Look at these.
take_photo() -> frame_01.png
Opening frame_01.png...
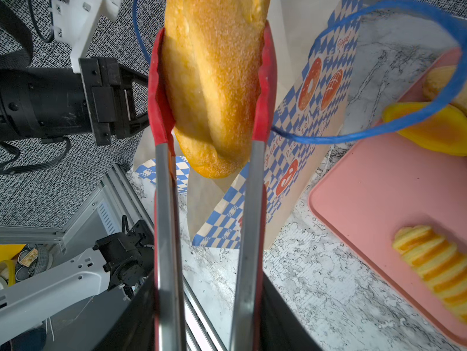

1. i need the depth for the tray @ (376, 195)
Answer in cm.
37.8
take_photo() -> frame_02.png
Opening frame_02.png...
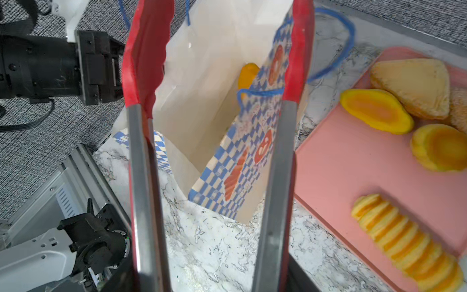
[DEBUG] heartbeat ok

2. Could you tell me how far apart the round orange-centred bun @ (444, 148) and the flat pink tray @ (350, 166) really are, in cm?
12.9
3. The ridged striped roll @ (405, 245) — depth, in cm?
36.5
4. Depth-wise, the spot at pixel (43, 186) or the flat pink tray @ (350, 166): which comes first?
flat pink tray @ (350, 166)
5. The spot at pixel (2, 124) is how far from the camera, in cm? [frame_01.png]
13.4
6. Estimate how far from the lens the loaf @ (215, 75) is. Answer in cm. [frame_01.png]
9.5
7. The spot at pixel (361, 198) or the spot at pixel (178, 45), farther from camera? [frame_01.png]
spot at pixel (361, 198)
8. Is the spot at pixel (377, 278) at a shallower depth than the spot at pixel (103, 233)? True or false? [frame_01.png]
True.
